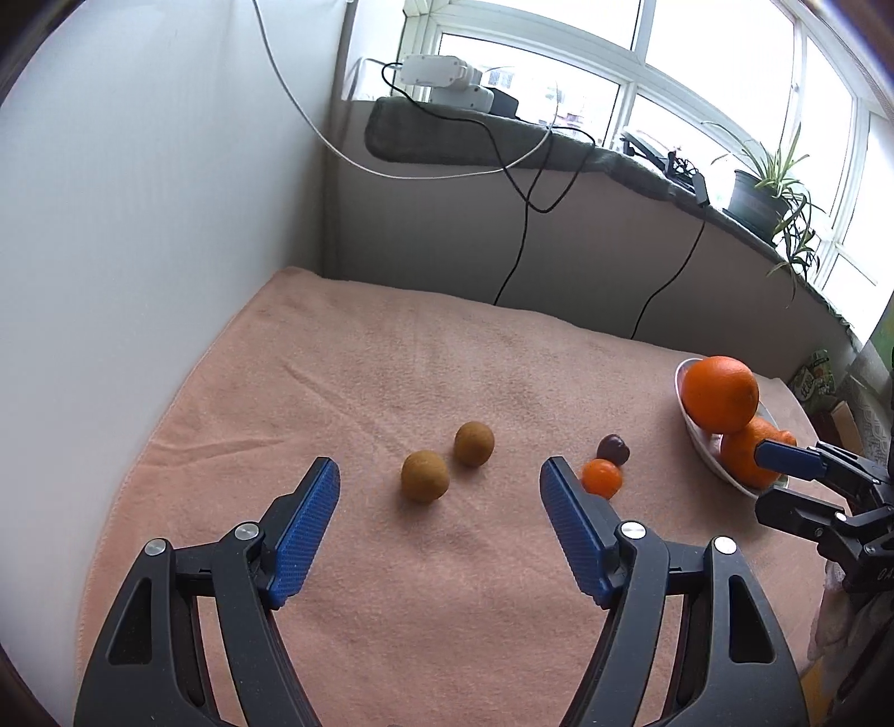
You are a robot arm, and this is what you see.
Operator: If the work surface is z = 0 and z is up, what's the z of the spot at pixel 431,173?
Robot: Around 97 mm
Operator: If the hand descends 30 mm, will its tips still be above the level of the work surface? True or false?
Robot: True
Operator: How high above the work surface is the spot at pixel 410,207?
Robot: Around 45 mm
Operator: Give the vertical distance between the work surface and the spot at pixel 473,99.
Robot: Around 207 mm
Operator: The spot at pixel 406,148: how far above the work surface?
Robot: Around 126 mm
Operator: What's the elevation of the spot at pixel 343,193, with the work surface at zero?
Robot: Around 52 mm
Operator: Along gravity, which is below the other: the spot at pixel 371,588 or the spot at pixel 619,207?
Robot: The spot at pixel 371,588
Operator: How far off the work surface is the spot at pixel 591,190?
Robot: Around 130 mm
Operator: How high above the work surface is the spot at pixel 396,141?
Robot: Around 133 mm
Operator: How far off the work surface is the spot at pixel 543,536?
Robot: Around 0 mm
